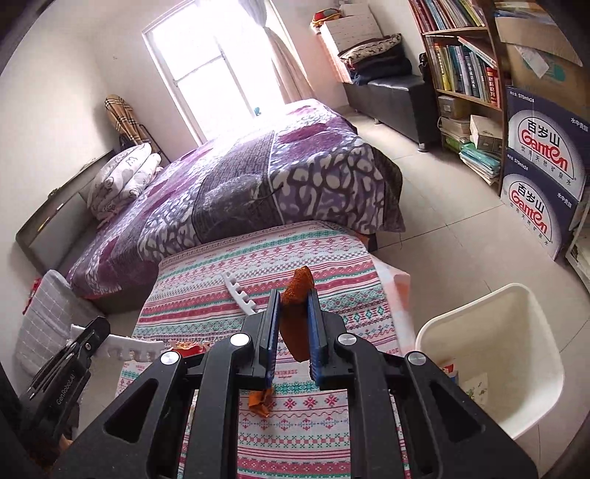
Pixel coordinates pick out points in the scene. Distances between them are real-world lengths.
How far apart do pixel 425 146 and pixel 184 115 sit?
8.220ft

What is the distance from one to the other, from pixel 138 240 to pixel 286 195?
0.588 m

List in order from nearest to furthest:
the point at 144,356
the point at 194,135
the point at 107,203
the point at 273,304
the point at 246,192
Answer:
the point at 273,304, the point at 144,356, the point at 246,192, the point at 107,203, the point at 194,135

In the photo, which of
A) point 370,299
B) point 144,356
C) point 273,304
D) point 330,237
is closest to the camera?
point 273,304

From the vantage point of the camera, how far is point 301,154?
61.6 cm

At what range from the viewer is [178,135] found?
228.7cm

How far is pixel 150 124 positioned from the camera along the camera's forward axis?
2.121 metres

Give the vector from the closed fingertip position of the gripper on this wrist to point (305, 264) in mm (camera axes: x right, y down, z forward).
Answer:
(19, 9, 300)

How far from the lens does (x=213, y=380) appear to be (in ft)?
0.182

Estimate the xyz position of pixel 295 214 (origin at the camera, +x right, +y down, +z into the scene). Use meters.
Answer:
(0.000, -0.066, 0.580)

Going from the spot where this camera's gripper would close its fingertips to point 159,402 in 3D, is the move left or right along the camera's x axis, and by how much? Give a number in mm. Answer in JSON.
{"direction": "left", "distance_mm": 38}

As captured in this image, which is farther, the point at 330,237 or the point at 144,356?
the point at 330,237

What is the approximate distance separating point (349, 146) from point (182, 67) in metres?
2.595

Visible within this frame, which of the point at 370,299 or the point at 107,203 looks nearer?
the point at 370,299

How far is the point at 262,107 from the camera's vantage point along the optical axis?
89.46 inches

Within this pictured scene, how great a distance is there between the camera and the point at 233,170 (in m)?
0.718

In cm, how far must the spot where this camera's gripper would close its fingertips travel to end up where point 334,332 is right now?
4.7

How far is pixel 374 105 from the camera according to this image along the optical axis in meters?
1.428

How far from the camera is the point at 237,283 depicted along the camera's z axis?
0.428m

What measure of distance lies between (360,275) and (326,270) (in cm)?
6.1

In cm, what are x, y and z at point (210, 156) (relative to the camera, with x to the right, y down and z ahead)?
(-48.2, -48.3, 117.0)

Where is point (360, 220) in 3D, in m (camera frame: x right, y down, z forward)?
(0.163, -0.050, 0.548)

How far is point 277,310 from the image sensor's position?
102 millimetres

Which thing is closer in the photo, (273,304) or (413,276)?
(273,304)

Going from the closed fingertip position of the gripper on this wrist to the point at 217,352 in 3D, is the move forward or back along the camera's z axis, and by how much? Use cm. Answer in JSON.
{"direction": "back", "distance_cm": 6.0}

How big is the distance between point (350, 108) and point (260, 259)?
90.64 inches

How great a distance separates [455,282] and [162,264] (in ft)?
2.954
